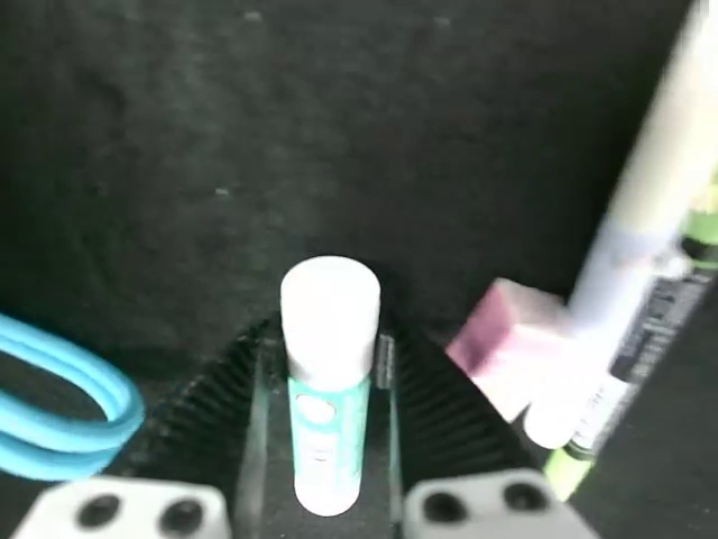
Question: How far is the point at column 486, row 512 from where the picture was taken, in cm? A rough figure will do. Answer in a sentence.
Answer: The distance between the lens and the point at column 486, row 512 is 7 cm.

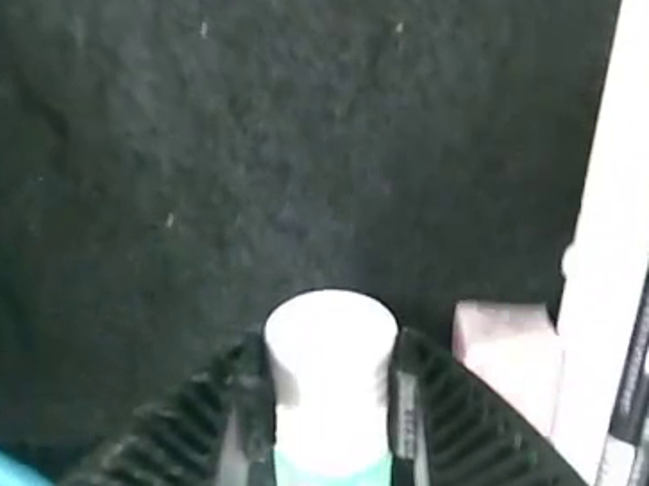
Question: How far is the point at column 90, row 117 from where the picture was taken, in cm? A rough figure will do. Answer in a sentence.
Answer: The distance between the lens and the point at column 90, row 117 is 14 cm.

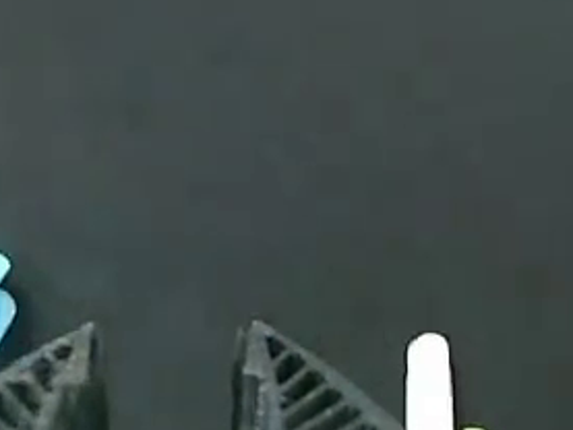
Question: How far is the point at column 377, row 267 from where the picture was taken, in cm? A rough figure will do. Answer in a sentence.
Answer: The distance between the lens and the point at column 377, row 267 is 32 cm.

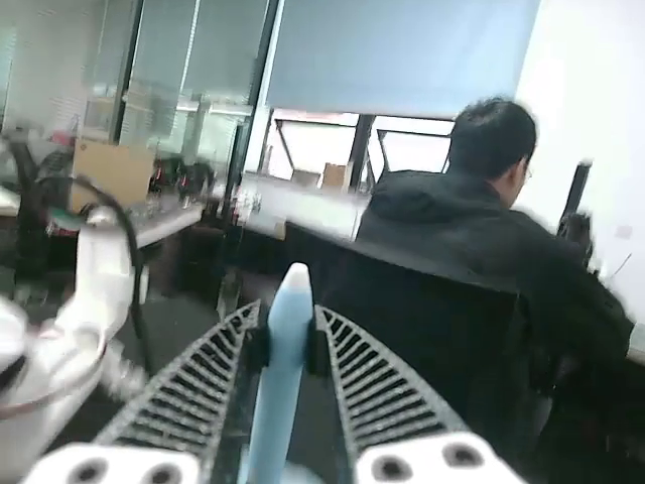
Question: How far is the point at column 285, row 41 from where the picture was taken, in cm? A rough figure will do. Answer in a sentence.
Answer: The distance between the lens and the point at column 285, row 41 is 274 cm.

